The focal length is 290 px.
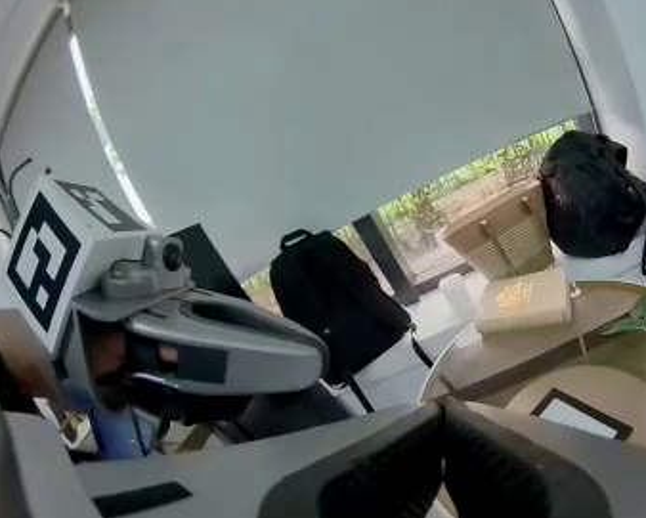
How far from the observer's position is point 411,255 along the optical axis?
1.233 m

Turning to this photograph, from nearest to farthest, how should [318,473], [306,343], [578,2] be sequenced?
[318,473] → [306,343] → [578,2]

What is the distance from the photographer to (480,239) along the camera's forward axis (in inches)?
30.78

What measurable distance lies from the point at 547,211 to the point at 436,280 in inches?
21.46

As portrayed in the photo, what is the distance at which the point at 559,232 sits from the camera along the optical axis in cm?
65.6

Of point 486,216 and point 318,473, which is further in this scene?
point 486,216

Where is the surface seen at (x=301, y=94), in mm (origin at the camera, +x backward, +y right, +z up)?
(-960, -104, 550)

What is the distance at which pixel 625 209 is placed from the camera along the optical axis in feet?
1.547

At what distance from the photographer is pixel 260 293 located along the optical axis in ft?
4.533

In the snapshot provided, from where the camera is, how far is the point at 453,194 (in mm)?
1213

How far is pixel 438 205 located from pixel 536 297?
0.801m

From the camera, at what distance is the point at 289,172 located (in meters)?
1.069

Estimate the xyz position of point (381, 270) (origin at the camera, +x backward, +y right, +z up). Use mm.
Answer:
(-1147, 226, -46)

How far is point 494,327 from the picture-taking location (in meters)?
0.586

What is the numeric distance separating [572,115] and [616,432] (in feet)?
3.228

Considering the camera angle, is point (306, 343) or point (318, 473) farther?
point (306, 343)

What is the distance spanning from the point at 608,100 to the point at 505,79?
14.27 inches

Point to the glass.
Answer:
(587, 413)
